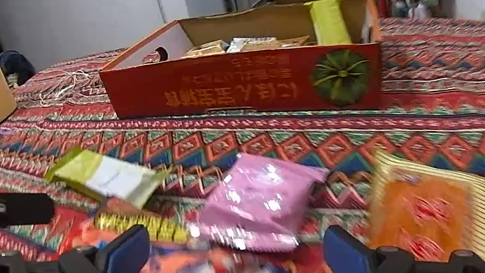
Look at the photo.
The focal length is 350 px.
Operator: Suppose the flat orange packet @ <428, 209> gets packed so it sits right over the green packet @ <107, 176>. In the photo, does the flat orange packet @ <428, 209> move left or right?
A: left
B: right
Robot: A
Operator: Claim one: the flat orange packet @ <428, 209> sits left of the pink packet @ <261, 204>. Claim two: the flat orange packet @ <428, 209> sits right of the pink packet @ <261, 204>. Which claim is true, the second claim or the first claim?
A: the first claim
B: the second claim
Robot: B
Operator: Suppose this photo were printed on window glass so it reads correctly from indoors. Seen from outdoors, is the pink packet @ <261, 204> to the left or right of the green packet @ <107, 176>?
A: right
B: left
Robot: B
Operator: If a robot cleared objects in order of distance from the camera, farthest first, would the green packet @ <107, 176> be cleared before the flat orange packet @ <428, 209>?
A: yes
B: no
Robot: A
